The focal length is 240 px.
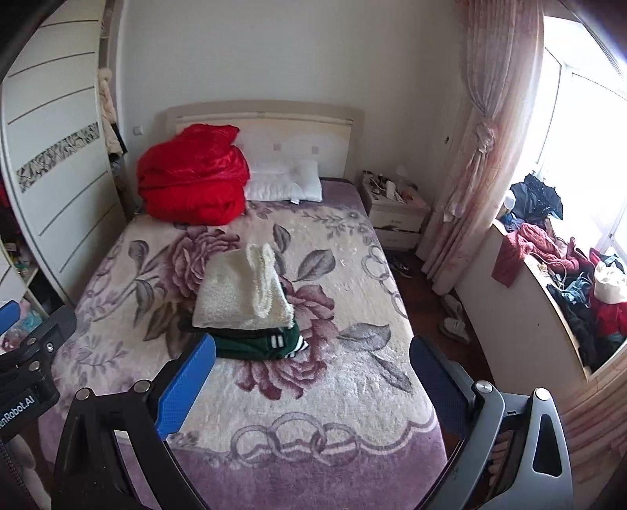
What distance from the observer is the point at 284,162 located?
197.6cm

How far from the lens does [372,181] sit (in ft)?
6.81

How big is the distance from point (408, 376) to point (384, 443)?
1.029ft

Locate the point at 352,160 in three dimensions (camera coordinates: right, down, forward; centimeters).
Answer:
(37.8, -94.6, 204.1)

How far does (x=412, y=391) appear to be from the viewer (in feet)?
2.73

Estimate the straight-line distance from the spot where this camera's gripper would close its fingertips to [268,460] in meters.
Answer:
0.80

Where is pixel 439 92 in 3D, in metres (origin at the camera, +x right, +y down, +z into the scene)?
(1.155, -1.541, 1.533)

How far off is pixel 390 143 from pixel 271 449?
2341mm

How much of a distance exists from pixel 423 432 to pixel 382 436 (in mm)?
175

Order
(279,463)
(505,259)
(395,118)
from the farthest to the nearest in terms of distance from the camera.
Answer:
(395,118)
(505,259)
(279,463)

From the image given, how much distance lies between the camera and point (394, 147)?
1.97 m

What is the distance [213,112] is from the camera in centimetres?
164.4

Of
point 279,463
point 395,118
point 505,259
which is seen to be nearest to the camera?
point 279,463

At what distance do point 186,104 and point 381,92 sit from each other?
1.69 m

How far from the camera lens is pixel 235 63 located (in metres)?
1.39

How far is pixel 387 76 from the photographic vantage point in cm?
149.0

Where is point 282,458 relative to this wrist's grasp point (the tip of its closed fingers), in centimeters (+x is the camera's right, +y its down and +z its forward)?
(-9.4, 61.3, 49.6)

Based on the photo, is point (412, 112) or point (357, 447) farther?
point (412, 112)

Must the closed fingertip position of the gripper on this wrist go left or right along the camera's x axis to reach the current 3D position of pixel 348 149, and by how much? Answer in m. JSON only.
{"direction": "right", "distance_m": 0.332}

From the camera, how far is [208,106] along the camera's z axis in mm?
1598

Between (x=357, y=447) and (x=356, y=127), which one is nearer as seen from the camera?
(x=357, y=447)

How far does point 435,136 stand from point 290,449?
254.2cm

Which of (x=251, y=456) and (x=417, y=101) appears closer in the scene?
(x=251, y=456)

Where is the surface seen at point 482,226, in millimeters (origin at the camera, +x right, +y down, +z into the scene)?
(1326, -294, 1513)

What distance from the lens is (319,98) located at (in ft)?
5.45

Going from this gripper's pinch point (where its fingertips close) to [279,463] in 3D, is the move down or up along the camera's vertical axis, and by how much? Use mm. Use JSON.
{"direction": "down", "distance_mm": 628}

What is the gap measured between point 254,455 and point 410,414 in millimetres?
598
